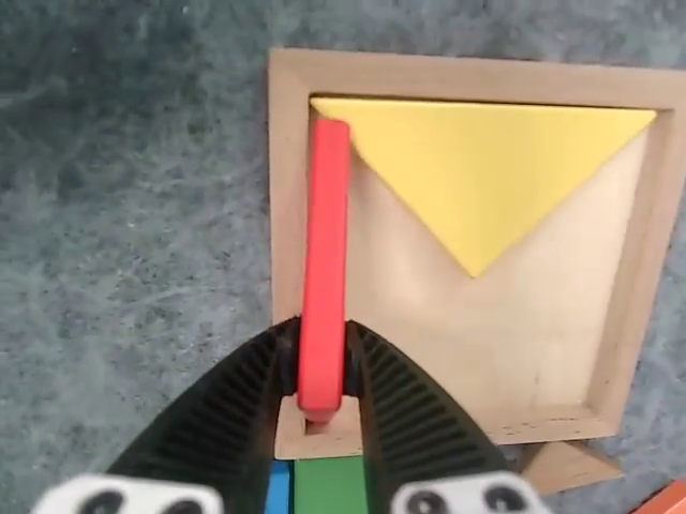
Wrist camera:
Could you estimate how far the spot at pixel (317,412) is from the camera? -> 110 mm
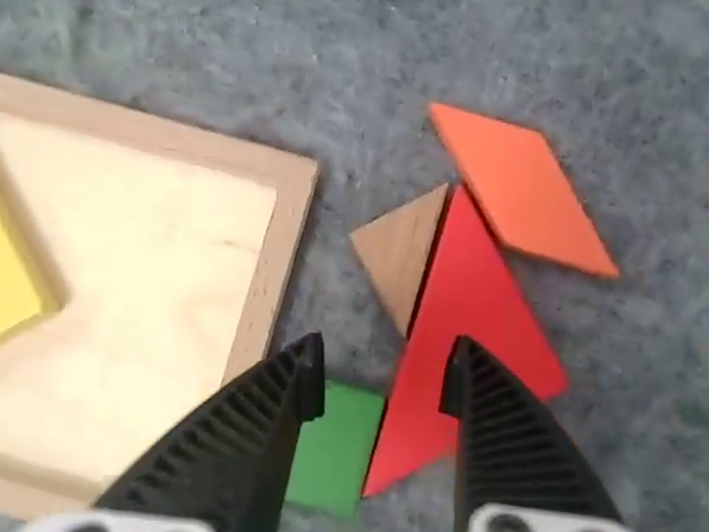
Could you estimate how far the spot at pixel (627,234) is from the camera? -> 170 mm
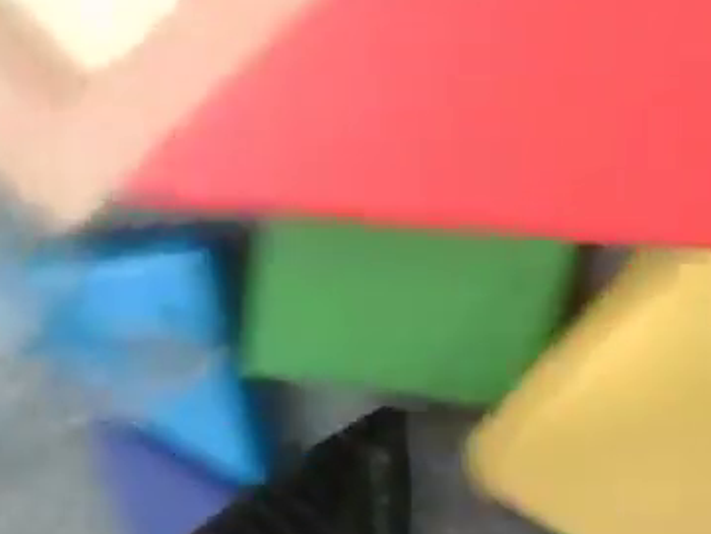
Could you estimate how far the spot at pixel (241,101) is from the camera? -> 72 mm
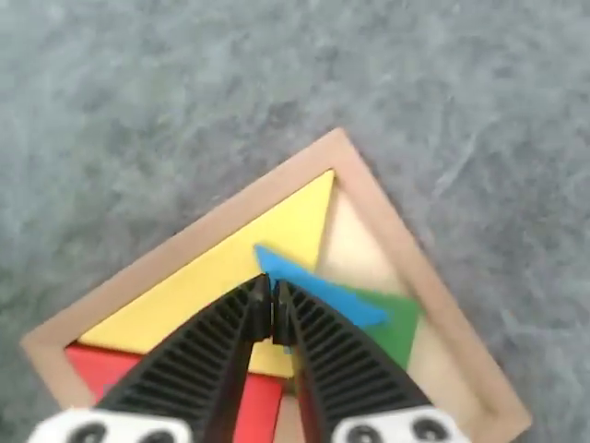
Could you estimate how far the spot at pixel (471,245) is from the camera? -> 156 mm
